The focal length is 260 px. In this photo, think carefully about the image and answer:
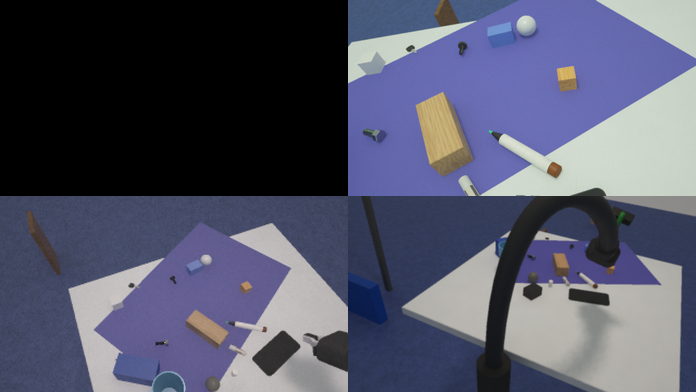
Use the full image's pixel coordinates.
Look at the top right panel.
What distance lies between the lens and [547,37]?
0.528m

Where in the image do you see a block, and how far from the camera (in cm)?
(443, 135), 37.2 cm

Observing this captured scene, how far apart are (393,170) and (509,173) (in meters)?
0.185

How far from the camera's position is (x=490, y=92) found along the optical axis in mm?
464

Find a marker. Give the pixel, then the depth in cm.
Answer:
(528,154), 35.1 cm

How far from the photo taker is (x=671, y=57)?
0.425 metres

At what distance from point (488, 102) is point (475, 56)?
13.7cm

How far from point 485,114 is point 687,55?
0.340 meters

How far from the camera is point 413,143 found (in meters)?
0.428

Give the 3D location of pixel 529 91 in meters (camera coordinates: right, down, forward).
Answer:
(0.012, -0.011, 0.445)

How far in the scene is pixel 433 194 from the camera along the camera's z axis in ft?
1.188

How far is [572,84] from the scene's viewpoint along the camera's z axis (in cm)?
41.6

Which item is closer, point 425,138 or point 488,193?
point 488,193

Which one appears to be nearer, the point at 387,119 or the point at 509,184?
the point at 509,184

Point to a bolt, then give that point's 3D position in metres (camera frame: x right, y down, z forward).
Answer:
(375, 134), at (-0.242, 0.061, 0.434)

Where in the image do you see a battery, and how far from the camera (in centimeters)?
(468, 186), 34.3 centimeters

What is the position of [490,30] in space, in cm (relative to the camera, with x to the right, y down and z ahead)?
(-6.5, -13.8, 53.4)

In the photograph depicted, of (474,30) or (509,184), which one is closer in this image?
(509,184)

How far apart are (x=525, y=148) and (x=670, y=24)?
352mm

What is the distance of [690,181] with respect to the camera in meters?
0.301

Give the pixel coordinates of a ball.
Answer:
(526,25)

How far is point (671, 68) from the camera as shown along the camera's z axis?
0.410m
